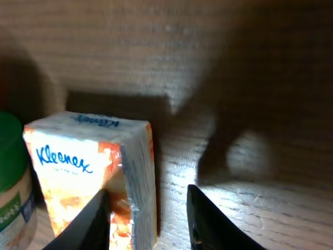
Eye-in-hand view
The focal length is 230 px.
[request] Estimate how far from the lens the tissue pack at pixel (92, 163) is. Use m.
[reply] 0.089 m.
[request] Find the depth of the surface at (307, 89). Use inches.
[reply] 3.0 in.
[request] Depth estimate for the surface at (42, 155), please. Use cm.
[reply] 9.6 cm.
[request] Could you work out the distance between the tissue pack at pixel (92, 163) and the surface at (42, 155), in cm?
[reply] 2.6 cm.
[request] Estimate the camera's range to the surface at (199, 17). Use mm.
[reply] 78 mm.
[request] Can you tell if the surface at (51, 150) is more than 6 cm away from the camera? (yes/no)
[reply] Yes.
